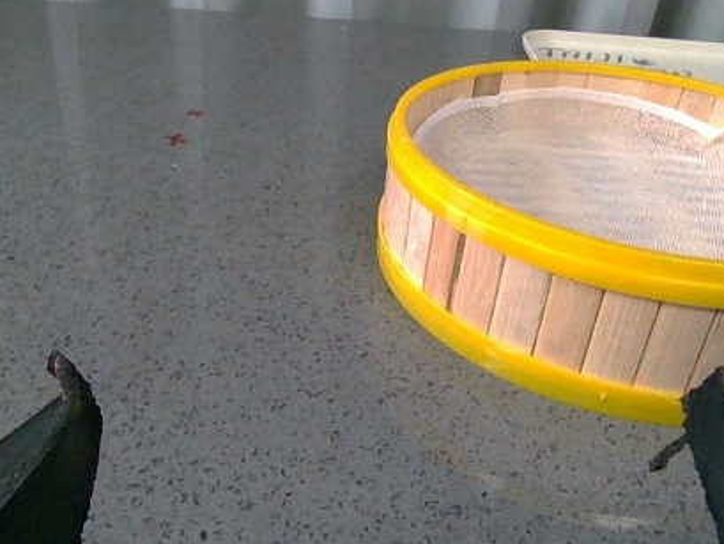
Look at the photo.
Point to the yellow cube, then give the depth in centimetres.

Not in this picture

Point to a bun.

Can't see any bun

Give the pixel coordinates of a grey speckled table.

(114, 268)

